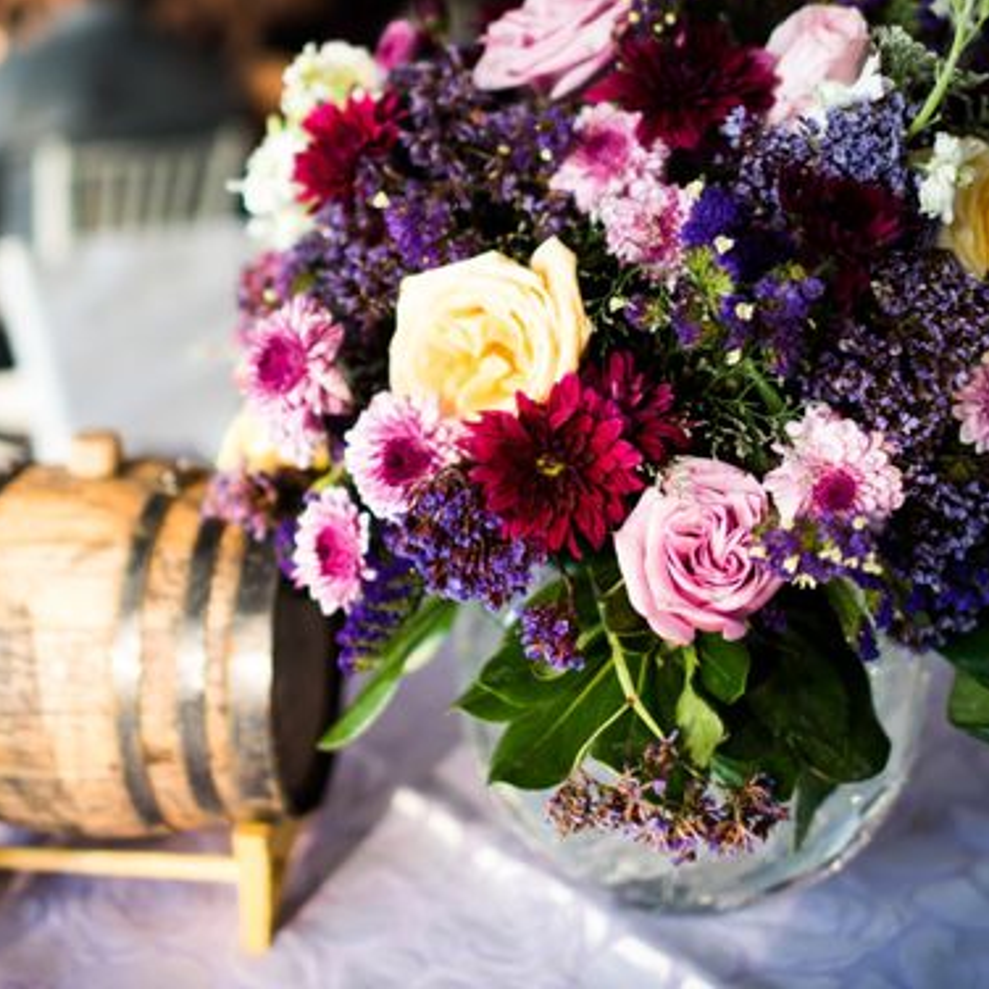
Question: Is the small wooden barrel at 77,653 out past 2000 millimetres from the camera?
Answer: No.

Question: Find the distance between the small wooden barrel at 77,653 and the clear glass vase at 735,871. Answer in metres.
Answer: 0.256

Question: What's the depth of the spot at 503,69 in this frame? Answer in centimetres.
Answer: 86.3

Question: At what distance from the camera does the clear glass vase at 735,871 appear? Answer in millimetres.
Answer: 890

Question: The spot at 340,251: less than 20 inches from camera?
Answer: No.

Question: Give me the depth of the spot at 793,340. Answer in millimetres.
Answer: 774

